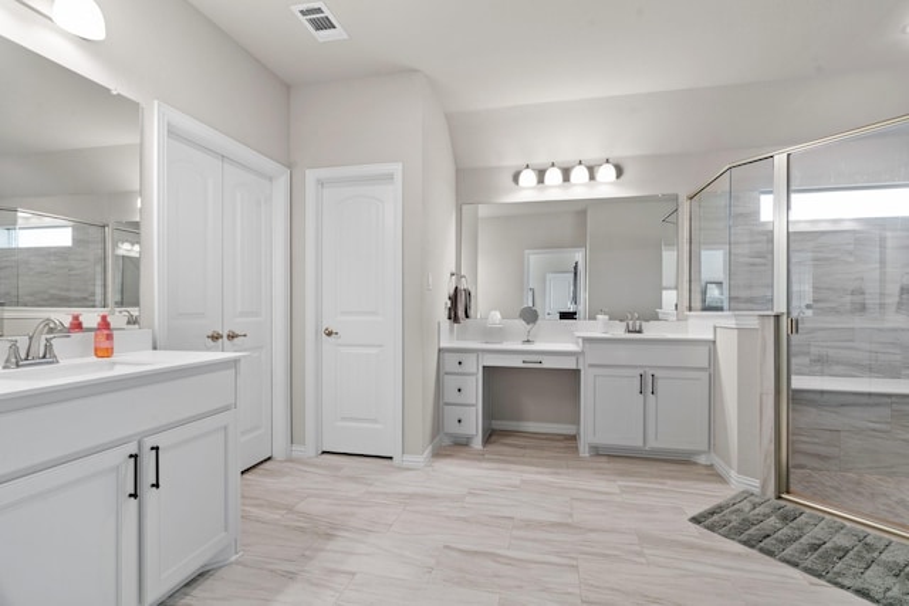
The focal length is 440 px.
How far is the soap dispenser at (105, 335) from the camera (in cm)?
181.0
